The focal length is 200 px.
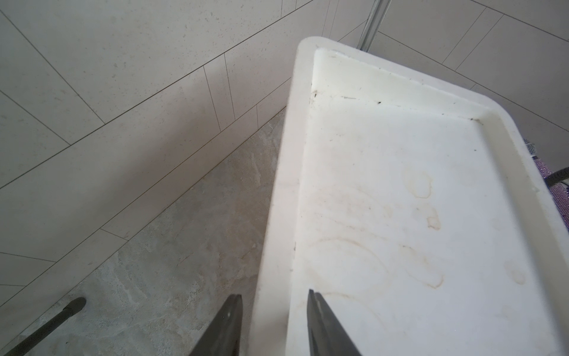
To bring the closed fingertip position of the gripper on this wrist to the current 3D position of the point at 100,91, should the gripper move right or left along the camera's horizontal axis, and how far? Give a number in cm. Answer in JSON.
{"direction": "left", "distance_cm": 17.3}

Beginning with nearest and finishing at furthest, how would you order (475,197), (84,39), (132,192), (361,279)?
(361,279) → (475,197) → (84,39) → (132,192)

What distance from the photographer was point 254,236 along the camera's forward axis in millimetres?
361

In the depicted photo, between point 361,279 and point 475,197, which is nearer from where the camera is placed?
point 361,279

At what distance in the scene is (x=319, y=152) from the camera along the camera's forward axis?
5.38 inches

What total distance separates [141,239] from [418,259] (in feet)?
1.299

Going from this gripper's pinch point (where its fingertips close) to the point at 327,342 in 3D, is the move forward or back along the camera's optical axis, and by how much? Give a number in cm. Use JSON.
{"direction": "back", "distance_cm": 3.3}

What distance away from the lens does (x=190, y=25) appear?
223 mm

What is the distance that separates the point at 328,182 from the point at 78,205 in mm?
302

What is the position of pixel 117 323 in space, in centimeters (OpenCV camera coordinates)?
(-23.8, 19.1, 29.7)

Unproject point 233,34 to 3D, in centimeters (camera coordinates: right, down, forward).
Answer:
(-5.8, -19.5, 27.1)

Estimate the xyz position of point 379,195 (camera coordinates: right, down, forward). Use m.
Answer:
(0.067, 0.005, 0.129)

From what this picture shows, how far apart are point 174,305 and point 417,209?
1.145 feet

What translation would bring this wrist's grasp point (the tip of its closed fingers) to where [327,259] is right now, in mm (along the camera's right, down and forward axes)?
(27, -13, 13)

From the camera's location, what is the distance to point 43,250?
0.243m

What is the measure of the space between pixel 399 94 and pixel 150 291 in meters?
0.405

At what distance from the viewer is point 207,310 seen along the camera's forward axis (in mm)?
311

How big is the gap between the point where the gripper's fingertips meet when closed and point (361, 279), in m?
0.047

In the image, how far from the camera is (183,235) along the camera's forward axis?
35.4 cm

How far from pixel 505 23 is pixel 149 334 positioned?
896 millimetres

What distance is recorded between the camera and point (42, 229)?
0.228m

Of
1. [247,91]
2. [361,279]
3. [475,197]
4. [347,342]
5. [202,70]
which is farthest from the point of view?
[247,91]

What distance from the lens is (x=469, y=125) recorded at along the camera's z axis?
163mm

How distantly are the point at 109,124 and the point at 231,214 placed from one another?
0.713ft

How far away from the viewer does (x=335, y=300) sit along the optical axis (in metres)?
0.101

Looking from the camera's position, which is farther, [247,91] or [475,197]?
[247,91]
